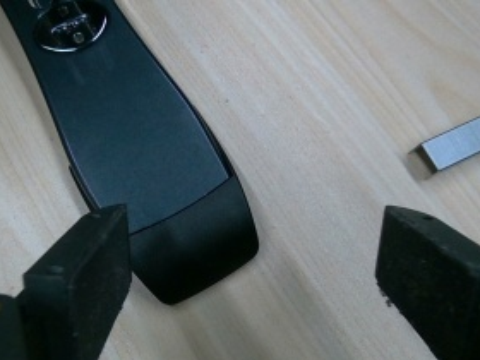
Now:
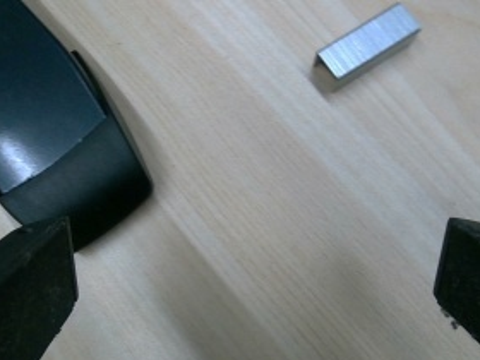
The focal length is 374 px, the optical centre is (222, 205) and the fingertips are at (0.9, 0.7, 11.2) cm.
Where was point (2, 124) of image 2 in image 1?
[124, 167]
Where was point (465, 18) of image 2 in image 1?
out of view
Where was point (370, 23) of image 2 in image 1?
[465, 125]
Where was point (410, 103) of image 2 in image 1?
out of view
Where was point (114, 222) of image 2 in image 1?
[218, 277]
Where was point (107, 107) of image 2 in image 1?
[229, 166]
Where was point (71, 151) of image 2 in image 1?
[194, 203]
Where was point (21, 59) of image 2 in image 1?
[147, 106]
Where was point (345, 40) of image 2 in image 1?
[444, 136]
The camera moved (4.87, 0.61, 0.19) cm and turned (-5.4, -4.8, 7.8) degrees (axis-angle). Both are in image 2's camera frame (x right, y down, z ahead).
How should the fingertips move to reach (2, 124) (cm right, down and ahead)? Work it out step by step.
Same point in image 1: (124, 167)
Lens distortion: small
Without the rotation = (124, 167) rotated by (5.4, 4.8, -7.8) degrees = (149, 144)
Shift in x = 149 − 2 = 147 px
Pixels from centre = 149 − 222 = -73 px
Depth = (focal length × move right − pixels from centre × move ahead) ÷ shift = (374 × 4.87 − (-73) × 0.19) ÷ 147 = (1821.38 − (-13.87)) ÷ 147 = 1835.25 ÷ 147 = 12.5 cm
Right of the camera = (x − centre x) × depth ÷ focal length = (2 − 222) × 12.5 ÷ 374 = -7.4 cm
Down from the camera = (y − centre y) × depth ÷ focal length = (124 − 205) × 12.5 ÷ 374 = -2.7 cm
Offset = (right, down, depth) − fingertips = (-7.4, -2.7, 12.5) − (0.9, 0.7, 11.2) = (-8.3, -3.4, 1.3) cm
Between the fingers? no
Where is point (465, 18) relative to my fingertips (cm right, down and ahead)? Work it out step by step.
Same point in image 1: out of view, so can't triangulate
Depth by eye ≈ 13.6 cm
Right of the camera = (x − centre x) × depth ÷ focal length = (465 − 222) × 13.6 ÷ 374 = 8.8 cm
Down from the camera = (y − centre y) × depth ÷ focal length = (18 − 205) × 13.6 ÷ 374 = -6.8 cm
Offset = (right, down, depth) − fingertips = (8.8, -6.8, 13.6) − (0.9, 0.7, 11.2) = (7.9, -7.5, 2.4) cm
Between the fingers? no
